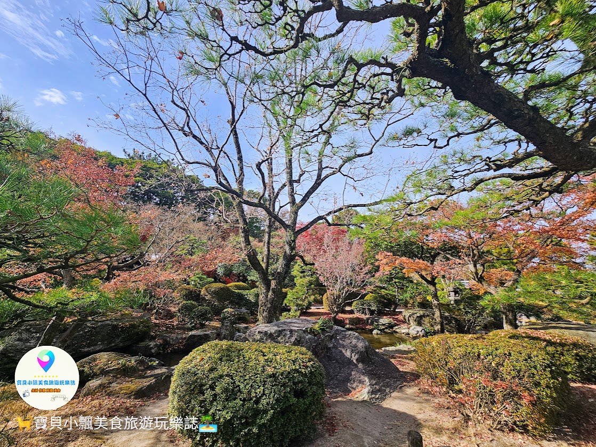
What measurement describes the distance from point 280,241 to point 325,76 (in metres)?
11.7

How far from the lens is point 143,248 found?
9.26 feet

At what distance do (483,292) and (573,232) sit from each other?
103 inches

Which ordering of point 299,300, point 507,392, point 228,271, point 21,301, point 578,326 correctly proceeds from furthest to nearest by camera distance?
point 228,271, point 299,300, point 578,326, point 507,392, point 21,301

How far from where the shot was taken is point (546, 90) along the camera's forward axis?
7.93 ft

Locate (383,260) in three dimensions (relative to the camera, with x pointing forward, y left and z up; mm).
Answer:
(7840, -2789, -1206)

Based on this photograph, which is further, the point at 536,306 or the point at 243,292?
the point at 243,292

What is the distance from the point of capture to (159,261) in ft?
27.7

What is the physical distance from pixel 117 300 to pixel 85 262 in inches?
24.9

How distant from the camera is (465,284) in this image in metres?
7.82

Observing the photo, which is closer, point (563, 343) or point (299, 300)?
point (563, 343)

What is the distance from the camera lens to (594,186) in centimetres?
336

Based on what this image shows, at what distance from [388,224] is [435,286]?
5.80 meters

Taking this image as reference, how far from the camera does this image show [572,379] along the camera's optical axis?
417 centimetres

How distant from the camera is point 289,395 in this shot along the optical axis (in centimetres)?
270

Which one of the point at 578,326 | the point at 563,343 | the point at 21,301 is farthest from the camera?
the point at 578,326

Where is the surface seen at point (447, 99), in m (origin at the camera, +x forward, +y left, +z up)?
(3.40, -2.13, 1.77)

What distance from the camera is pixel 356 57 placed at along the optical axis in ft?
9.31

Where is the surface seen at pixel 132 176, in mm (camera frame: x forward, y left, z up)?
(14109, 9770, 2769)

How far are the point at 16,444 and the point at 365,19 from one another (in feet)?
17.1

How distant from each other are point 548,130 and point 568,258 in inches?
155

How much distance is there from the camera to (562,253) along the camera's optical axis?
449cm

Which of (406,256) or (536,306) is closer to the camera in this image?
(536,306)
